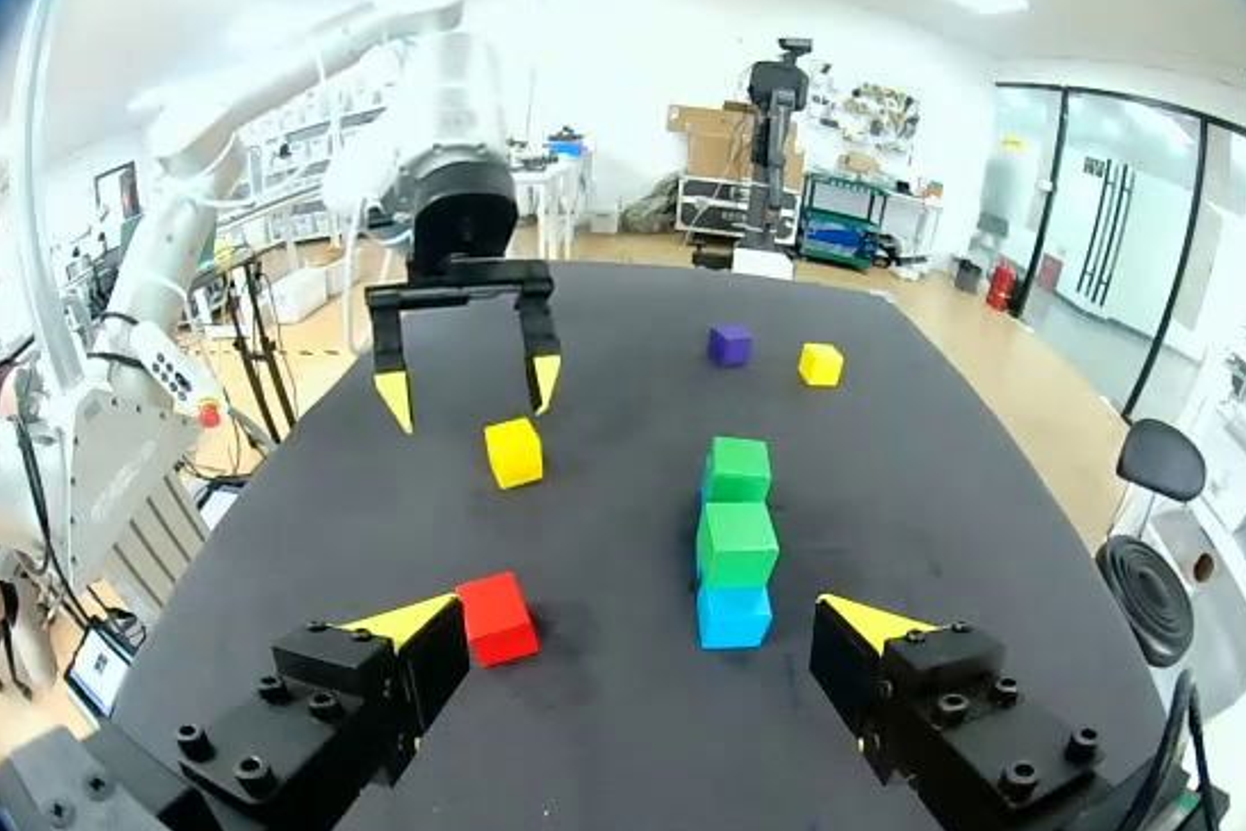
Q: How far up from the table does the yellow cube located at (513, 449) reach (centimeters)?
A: 3.2 cm
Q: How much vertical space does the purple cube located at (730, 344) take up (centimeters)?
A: 3.0 cm
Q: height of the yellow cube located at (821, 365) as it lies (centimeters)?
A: 2.9 cm
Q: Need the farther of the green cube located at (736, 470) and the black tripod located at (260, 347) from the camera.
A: the black tripod
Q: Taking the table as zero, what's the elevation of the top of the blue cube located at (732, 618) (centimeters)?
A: 3.0 cm
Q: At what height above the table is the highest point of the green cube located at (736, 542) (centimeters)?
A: 5.9 cm
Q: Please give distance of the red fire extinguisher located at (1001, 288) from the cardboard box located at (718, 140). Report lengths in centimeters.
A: 278.7 cm
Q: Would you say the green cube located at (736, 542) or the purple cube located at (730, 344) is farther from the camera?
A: the purple cube
